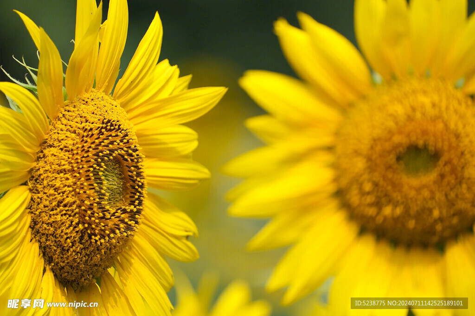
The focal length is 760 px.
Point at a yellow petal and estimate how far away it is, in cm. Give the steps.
Pixel: (288, 189)
Edge pixels: (228, 210), (333, 173)
Apparent size = sqrt((333 - 228)^2 + (210 - 173)^2) = 111 px
True size ≈ 7.0 cm
Distance = focal length * true size / apparent size = 760 * 7.0 / 111 = 47.9 cm
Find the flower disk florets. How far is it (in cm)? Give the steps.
Pixel: (86, 189)
Edge pixels: (74, 287), (98, 92)
Apparent size = sqrt((98 - 74)^2 + (287 - 92)^2) = 196 px
True size ≈ 11.9 cm
Distance = focal length * true size / apparent size = 760 * 11.9 / 196 = 46.1 cm
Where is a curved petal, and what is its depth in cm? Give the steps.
Pixel: (287, 98)
Edge pixels: (240, 78), (338, 121)
Apparent size = sqrt((338 - 240)^2 + (121 - 78)^2) = 107 px
True size ≈ 6.7 cm
Distance = focal length * true size / apparent size = 760 * 6.7 / 107 = 47.6 cm
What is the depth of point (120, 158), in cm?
47.7
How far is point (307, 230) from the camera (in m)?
0.475
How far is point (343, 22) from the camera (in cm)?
49.2
